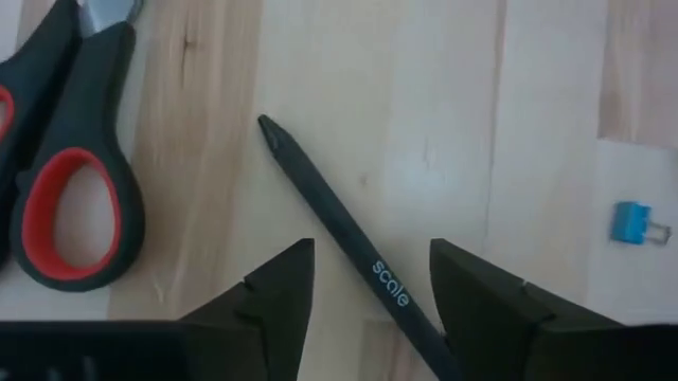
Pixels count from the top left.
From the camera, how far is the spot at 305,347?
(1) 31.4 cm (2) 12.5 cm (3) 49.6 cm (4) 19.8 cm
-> 2
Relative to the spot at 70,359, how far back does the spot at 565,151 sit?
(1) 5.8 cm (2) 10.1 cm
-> 2
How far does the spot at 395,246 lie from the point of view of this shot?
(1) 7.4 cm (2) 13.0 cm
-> 2
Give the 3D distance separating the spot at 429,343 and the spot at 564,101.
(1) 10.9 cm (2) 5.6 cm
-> 1
